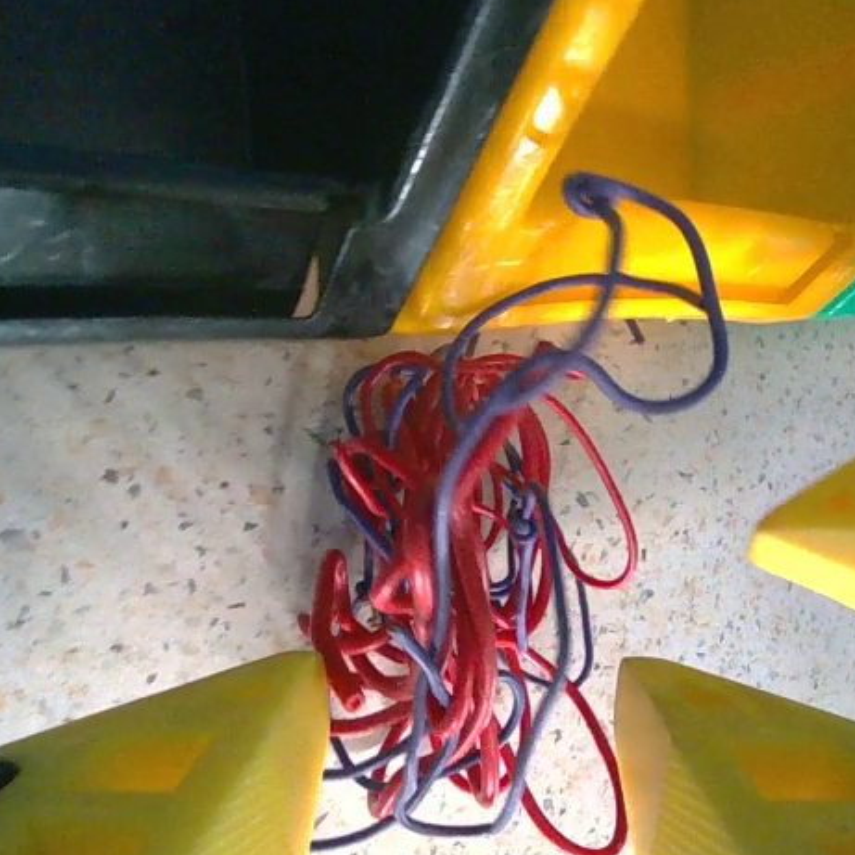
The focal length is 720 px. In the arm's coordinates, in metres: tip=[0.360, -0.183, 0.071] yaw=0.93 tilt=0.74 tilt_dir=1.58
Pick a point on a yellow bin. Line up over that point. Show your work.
Yellow bin: at (803, 115)
Going straight down, the gripper lands at: (310, 602)
Error right in the picture: about 0.109 m
Error up in the picture: about 0.104 m
Picture right, in the arm's axes = (cos(yaw), sin(yaw)) = (cos(0.93), sin(0.93)) = (0.598, 0.802)
Picture up, in the arm's axes = (-sin(yaw), cos(yaw)) = (-0.802, 0.598)
Move = error right * picture right + error up * picture up = 0.109 * (0.598, 0.802) + 0.104 * (-0.802, 0.598) = (-0.018, 0.150) m
Target = tip + move = (0.360, -0.183) + (-0.018, 0.150) = (0.342, -0.033) m
Length of the move = sqrt((-0.018)^2 + 0.150^2) = 0.151 m
Lined up before the move (within 0.02 m)? 0.151 >= 0.02, so no
